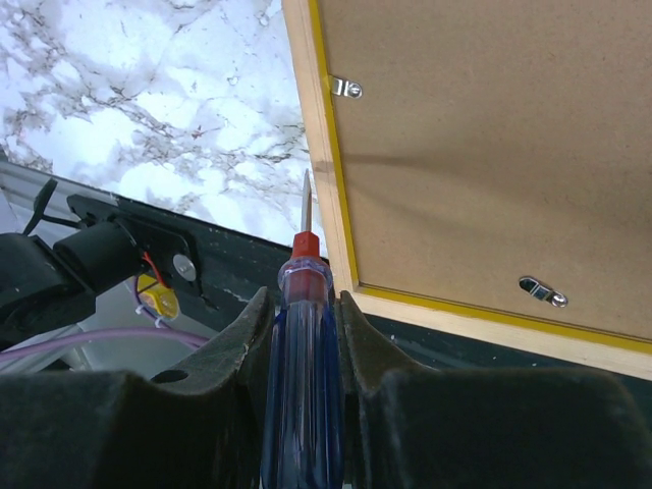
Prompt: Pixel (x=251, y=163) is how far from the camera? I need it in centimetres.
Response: 27.6

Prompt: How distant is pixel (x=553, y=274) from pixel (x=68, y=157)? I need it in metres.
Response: 0.451

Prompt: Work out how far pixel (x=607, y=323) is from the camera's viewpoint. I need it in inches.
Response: 7.4

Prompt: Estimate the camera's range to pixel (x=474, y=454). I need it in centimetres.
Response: 3.0

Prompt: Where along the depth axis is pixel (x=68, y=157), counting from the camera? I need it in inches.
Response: 16.2

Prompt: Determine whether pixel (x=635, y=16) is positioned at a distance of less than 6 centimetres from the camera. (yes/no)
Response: No

